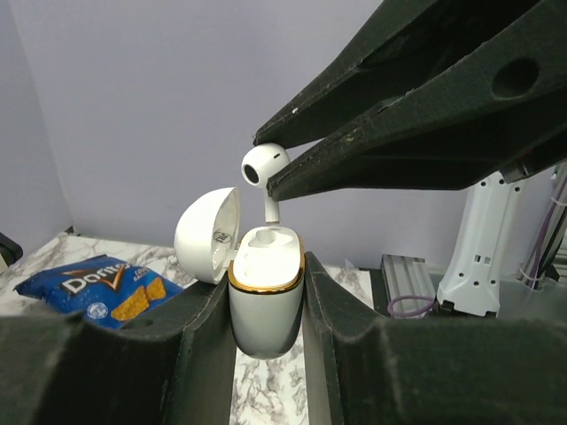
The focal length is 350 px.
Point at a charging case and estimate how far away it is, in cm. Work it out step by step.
Location: (264, 266)
Opposite edges: (201, 196), (297, 331)
Size in the image = √((297 − 201)² + (331 − 196)²) = 166 px
Real size ≈ 5.1 cm
Depth = focal length × real size / size in the image = 350 × 5.1 / 166 = 10.8 cm
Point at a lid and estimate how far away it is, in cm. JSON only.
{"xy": [207, 226], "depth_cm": 9.7}
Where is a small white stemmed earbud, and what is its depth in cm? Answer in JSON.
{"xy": [267, 159], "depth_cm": 12.3}
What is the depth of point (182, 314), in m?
0.082
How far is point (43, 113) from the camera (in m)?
0.716
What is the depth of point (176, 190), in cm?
75.7
